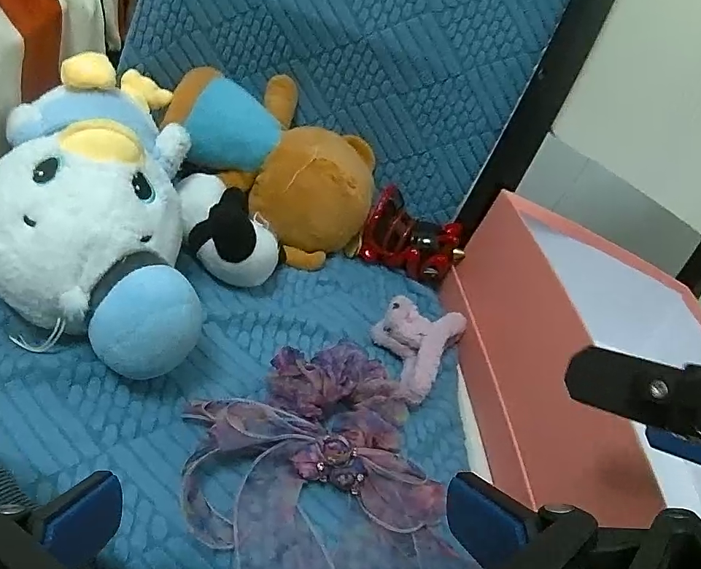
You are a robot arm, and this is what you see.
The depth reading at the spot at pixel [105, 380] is 11.8 in.
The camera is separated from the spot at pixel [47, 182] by 10.4 in.
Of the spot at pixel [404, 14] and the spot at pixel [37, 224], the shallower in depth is the spot at pixel [37, 224].
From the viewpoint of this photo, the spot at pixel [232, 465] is 11.4 in away.
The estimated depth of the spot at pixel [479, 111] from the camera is 19.5 in.
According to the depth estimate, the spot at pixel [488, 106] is 19.4 in from the camera.
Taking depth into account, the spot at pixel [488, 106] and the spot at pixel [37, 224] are 15.8 in apart.
